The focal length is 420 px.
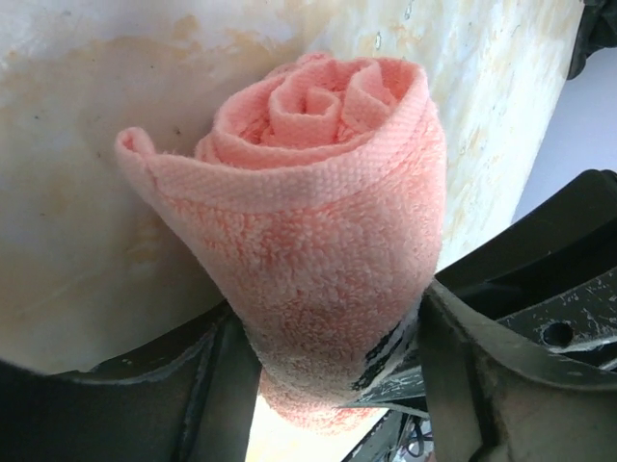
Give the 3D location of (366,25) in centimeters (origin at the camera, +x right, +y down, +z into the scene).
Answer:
(2.1, -7.3, 14.6)

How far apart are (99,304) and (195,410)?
42mm

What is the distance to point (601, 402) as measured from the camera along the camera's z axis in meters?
0.042

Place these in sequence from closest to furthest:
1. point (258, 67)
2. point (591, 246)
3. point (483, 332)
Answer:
1. point (483, 332)
2. point (258, 67)
3. point (591, 246)

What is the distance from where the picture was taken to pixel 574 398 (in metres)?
0.045

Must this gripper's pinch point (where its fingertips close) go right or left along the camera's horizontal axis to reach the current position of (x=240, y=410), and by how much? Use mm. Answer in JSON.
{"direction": "left", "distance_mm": 28}

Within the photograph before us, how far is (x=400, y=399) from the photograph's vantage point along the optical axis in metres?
0.151

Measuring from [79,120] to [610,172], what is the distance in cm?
16.5

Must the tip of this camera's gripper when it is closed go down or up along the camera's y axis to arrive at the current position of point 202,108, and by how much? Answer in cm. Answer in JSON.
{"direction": "up", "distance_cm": 5.0}

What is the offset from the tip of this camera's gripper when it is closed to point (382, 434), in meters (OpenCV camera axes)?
(0.064, 0.188, 0.268)

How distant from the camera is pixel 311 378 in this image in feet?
0.374

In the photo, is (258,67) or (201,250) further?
(258,67)

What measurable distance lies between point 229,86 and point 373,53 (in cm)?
7.2

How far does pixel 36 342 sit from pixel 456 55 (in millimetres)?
228

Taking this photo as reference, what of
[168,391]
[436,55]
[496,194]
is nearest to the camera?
[168,391]

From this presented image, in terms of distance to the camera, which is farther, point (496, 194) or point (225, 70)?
point (496, 194)

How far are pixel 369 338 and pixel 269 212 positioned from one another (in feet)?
0.149

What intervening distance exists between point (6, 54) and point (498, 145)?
1.320ft

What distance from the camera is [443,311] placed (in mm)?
106

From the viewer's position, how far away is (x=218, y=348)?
0.291 feet

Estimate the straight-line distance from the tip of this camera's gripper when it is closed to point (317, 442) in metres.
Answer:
0.168

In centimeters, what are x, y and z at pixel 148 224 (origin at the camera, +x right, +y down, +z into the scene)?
(-3.9, -0.2, 10.4)

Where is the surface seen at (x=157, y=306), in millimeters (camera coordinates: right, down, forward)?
(-41, 21, 116)

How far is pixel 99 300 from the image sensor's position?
0.101 meters

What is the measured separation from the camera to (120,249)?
10.1cm

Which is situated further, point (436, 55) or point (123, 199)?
point (436, 55)

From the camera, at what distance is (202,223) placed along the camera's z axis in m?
0.077
